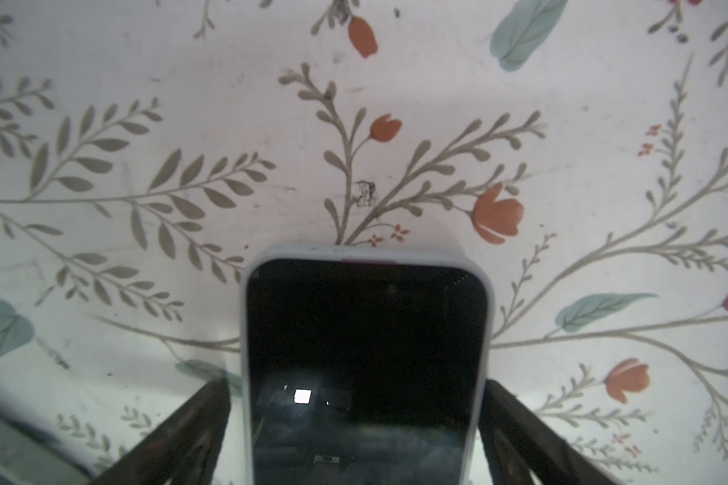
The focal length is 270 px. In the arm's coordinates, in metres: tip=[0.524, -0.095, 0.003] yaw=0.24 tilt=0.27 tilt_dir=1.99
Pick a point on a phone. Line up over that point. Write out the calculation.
Phone: at (367, 325)
Going straight down, the gripper lands at: (349, 397)
Offset right in the picture ≈ 0.005 m
Offset up in the picture ≈ 0.026 m
Picture right, in the arm's axes = (cos(yaw), sin(yaw)) = (cos(0.24), sin(0.24)) = (0.971, 0.238)
Picture up, in the arm's axes = (-sin(yaw), cos(yaw)) = (-0.238, 0.971)
Move = offset right · picture right + offset up · picture up = 0.005 · (0.971, 0.238) + 0.026 · (-0.238, 0.971) = (-0.001, 0.026) m
Goal = tip + move = (0.524, -0.095) + (-0.001, 0.026) = (0.523, -0.069) m
Length of the move = √((-0.001)² + 0.026²) = 0.026 m
Already lined up (within 0.02 m)? 0.026 ≥ 0.02, so no
